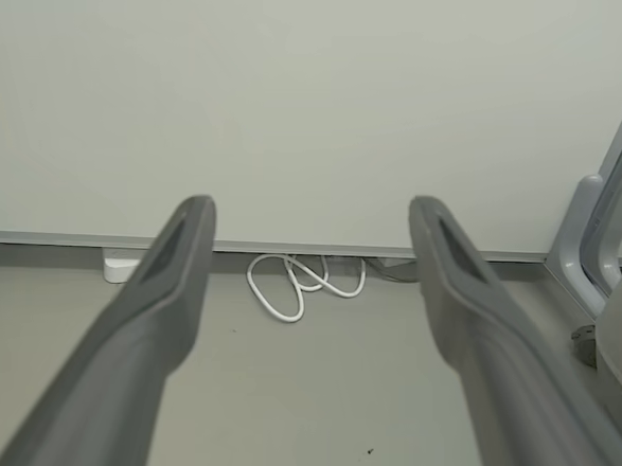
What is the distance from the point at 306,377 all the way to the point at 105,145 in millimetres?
415

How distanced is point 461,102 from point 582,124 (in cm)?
20.5

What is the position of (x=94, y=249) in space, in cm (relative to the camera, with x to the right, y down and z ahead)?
(-35.7, 2.5, 87.7)

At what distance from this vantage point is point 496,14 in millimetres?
645

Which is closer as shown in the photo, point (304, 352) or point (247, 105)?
point (247, 105)

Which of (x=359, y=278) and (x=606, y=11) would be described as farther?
(x=359, y=278)

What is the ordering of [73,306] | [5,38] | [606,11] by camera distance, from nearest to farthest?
[5,38] → [606,11] → [73,306]

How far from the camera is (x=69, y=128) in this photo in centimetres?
67.9

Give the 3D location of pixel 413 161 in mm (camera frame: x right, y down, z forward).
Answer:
(155, -108, 764)

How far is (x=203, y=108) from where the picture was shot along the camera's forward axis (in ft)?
2.234

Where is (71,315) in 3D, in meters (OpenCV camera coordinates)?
(-0.336, 0.114, 0.755)

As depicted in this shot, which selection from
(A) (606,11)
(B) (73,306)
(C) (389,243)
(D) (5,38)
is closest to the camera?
(D) (5,38)

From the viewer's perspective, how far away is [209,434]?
0.640 m

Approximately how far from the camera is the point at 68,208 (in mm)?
749

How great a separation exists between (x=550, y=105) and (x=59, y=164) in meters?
0.701

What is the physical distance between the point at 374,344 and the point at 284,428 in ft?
0.642

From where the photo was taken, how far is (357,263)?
93.7 centimetres

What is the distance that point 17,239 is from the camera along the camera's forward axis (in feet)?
2.526

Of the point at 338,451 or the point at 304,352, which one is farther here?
the point at 304,352

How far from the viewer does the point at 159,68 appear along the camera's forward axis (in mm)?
644

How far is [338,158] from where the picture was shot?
74.8cm

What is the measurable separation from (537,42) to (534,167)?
203 millimetres

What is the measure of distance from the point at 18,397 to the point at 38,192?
269 millimetres
